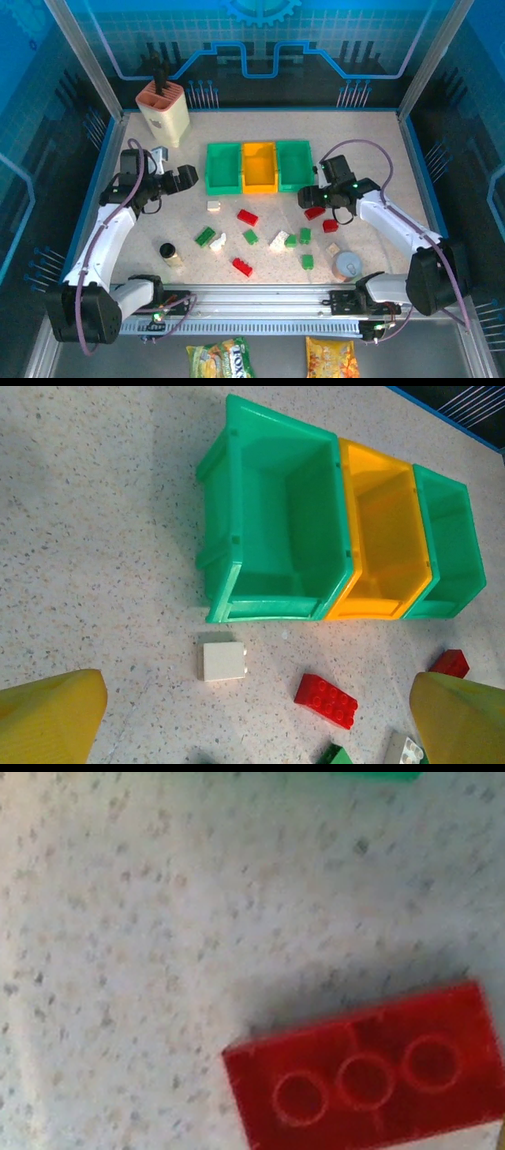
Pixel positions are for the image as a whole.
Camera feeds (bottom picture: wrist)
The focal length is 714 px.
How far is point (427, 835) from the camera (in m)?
0.19
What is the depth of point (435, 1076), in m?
0.17
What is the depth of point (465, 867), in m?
0.19
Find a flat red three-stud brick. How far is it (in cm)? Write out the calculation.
Pixel: (367, 1072)
Endpoints: (241, 1115), (499, 1045)
Span in pixels = √((499 − 241)² + (1115 − 1045)²) = 267 px
True span ≈ 6.3 cm
Depth = focal length × true span / span in pixels = 714 × 6.3 / 267 = 16.8 cm
